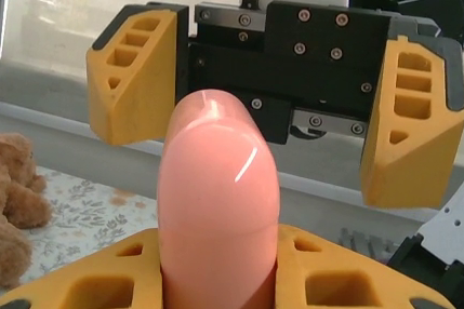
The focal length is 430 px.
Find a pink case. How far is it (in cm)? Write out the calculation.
Pixel: (217, 189)
Opposite edges: (158, 220), (277, 220)
Span in the image = 277 - 158 = 119 px
True span ~ 1.9 cm
Distance from the camera = focal length * true span / span in the image = 430 * 1.9 / 119 = 6.9 cm
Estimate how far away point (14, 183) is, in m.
0.61
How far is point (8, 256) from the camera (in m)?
0.45
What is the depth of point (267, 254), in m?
0.07
